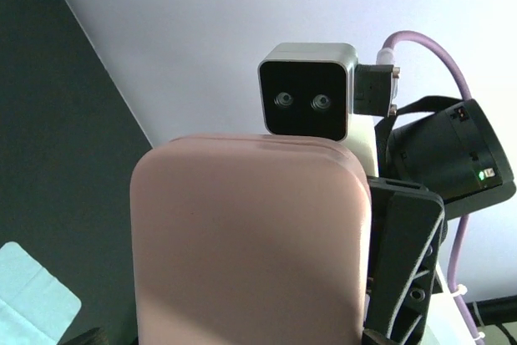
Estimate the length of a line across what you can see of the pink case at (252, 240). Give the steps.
Actual size ≈ 5.7 cm
Edge pixels: (132, 240), (368, 240)
Apparent size = 368 - 132 = 236 px
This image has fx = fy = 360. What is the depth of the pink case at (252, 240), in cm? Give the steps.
Distance = focal length · actual size / apparent size = 360 · 5.7 / 236 = 8.7 cm
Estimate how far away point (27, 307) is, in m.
0.462
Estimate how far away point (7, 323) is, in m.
0.438
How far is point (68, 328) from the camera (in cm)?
49.2
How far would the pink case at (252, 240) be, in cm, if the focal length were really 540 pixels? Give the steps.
Distance = focal length · actual size / apparent size = 540 · 5.7 / 236 = 13.0 cm
